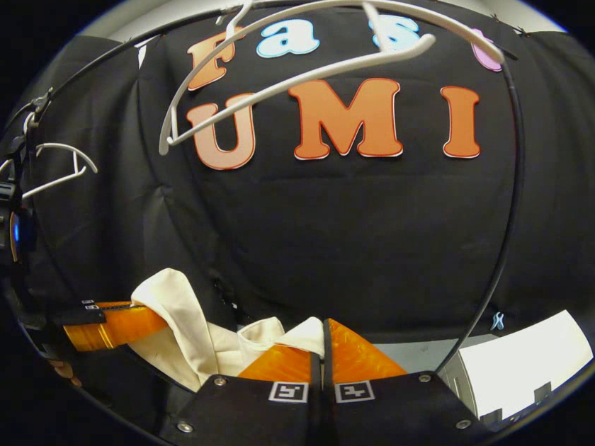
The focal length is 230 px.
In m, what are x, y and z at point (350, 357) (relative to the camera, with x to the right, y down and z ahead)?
(0.024, 0.074, 0.089)

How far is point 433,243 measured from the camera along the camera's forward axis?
75.8 centimetres

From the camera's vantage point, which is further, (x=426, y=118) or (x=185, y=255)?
(x=185, y=255)

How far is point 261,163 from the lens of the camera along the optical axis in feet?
2.66

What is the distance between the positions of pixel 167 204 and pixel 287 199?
1.969ft

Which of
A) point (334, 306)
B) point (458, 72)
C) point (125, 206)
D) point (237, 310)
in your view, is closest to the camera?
point (458, 72)

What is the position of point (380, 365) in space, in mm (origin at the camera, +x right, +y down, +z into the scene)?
(35, 74, 78)

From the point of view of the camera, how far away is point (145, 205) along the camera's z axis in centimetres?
87.3

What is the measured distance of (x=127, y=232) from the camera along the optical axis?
0.83 meters

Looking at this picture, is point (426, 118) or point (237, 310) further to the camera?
point (237, 310)

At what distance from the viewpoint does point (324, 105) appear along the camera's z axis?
67.9 cm

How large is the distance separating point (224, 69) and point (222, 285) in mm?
1150

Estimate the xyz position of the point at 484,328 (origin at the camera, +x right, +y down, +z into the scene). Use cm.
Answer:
(108.7, 73.1, 84.9)

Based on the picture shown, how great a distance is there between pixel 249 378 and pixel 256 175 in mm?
820

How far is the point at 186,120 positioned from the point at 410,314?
4.747 feet

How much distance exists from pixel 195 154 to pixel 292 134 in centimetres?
44.5

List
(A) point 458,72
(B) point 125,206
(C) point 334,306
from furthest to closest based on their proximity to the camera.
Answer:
(C) point 334,306
(B) point 125,206
(A) point 458,72

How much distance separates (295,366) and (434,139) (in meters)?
0.82

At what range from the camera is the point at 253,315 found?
1.18m

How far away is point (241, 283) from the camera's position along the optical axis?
3.586 ft

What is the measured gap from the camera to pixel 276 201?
2.801 feet

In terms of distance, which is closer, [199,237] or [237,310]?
[199,237]

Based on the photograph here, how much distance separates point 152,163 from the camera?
0.87 meters
